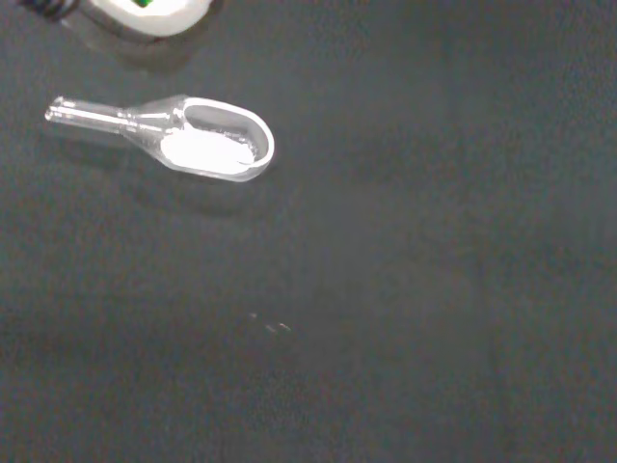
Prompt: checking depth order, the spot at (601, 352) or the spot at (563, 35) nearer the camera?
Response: It's the spot at (601, 352).

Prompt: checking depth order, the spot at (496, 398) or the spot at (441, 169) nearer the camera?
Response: It's the spot at (496, 398).

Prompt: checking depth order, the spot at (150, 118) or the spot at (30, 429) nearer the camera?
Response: It's the spot at (30, 429).

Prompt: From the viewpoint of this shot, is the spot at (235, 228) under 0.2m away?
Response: Nope

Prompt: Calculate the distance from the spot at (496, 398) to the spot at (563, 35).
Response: Close to 0.268m.

